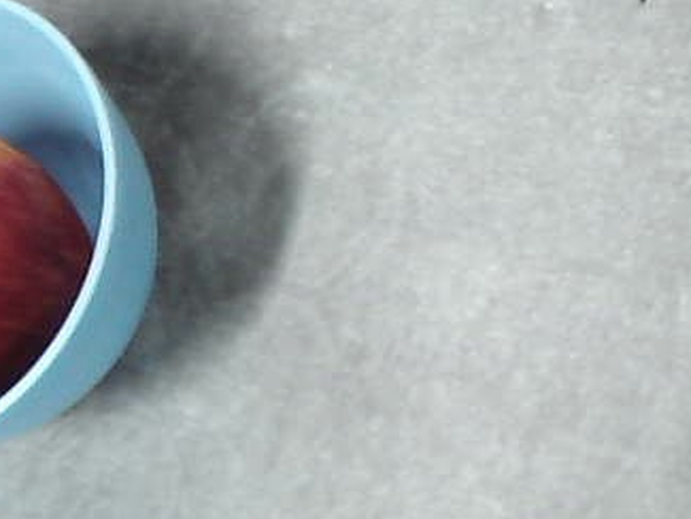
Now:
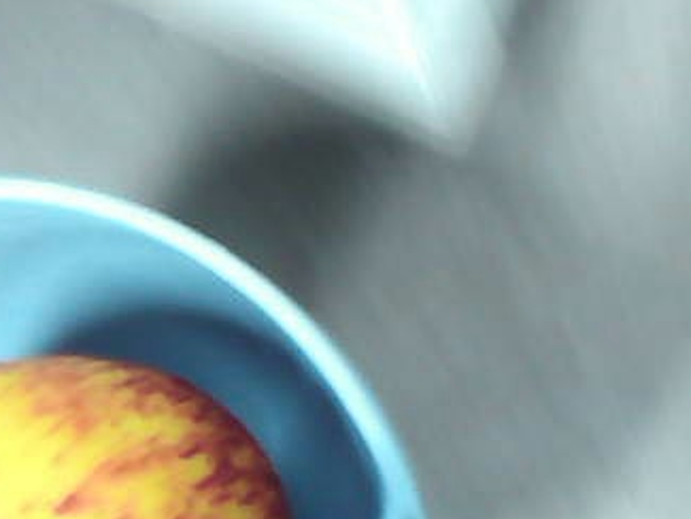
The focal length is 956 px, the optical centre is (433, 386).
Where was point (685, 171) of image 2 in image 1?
out of view
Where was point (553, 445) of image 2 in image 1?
[274, 110]
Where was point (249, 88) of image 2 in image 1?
out of view
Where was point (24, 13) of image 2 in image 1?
out of view
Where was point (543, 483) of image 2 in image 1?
[269, 139]
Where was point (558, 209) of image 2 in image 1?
out of view
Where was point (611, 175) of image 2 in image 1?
out of view
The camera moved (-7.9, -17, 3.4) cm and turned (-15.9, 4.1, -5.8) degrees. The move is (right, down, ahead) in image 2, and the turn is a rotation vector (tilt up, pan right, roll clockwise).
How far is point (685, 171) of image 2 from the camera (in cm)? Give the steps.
Same point in image 1: out of view, so can't triangulate
Depth by eye ≈ 19.7 cm
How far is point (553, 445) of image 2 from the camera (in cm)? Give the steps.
Same point in image 1: (274, 110)
Lens distortion: small
Without the rotation = (274, 110) rotated by (15.9, -4.1, 5.8) degrees = (224, -240)
Disparity in y = -240 - 445 = -685 px
Pixels from centre = -240 - 386 = -626 px
Depth = (focal length × move down - pixels from centre × move ahead) / disparity = (956 × (-17) - (-626) × 3.4) / (-685) = (-16252 - (-2128.4)) / (-685) = -14123.6 / (-685) = 20.6 cm
